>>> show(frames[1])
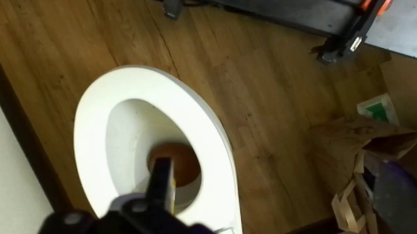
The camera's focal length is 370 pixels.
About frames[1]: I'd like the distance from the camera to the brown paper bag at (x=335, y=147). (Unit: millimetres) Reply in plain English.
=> Roughly 1035 millimetres.
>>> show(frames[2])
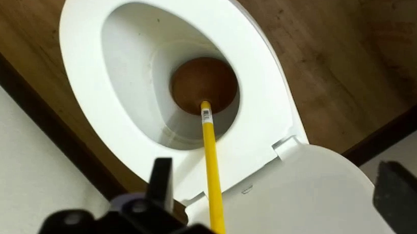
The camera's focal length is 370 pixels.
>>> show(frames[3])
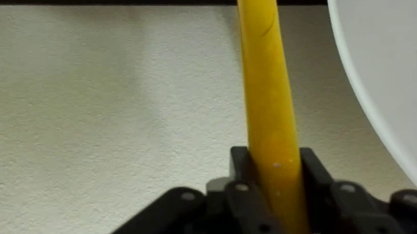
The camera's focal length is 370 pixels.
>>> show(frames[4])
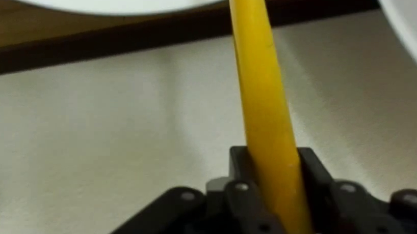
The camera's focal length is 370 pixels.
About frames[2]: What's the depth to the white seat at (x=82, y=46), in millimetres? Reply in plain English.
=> About 675 millimetres.
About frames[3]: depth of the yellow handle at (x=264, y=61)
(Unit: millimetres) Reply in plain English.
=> The yellow handle at (x=264, y=61) sits about 175 millimetres away.
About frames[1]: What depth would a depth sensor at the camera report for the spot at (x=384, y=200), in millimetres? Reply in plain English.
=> Looks like 151 millimetres.
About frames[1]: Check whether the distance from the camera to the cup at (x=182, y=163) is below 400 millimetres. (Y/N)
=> N.
